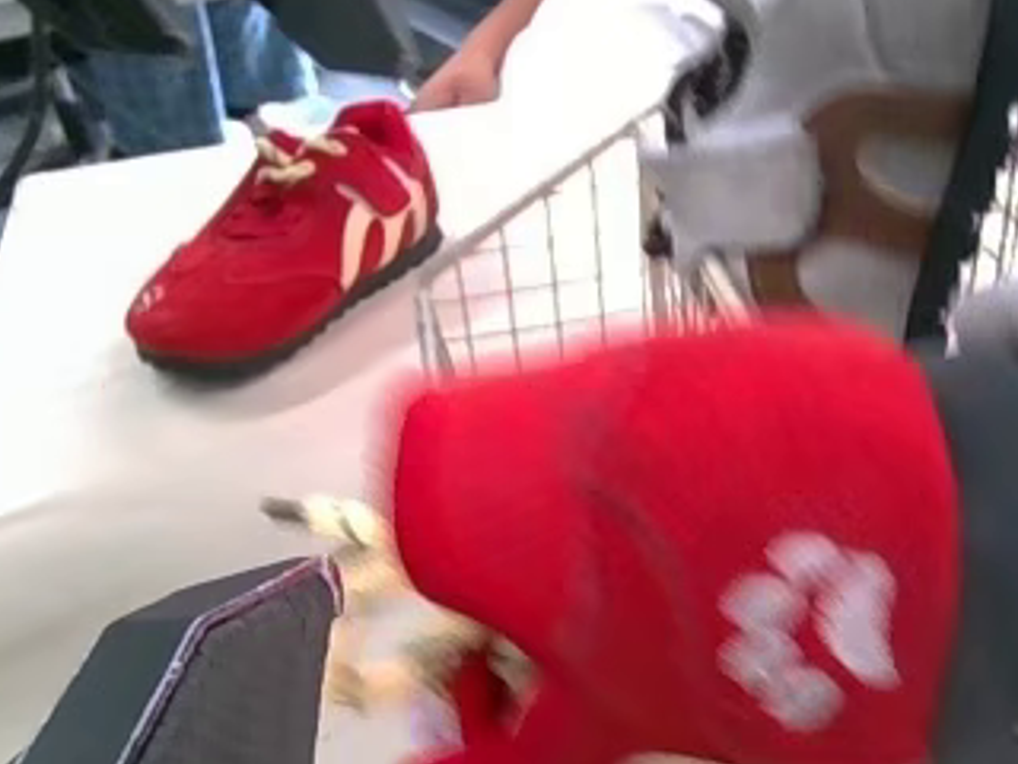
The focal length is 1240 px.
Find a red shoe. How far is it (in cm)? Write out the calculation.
Position in the image: (329, 221)
Endpoints: (138, 344), (418, 146)
Span in the image = √((418 - 138)² + (344 - 146)²) = 343 px
Physical span ≈ 15.2 cm
Distance = focal length · physical span / span in the image = 1240 · 15.2 / 343 = 55.0 cm
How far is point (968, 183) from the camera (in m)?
0.238
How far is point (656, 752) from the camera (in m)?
0.124
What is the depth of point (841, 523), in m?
0.111
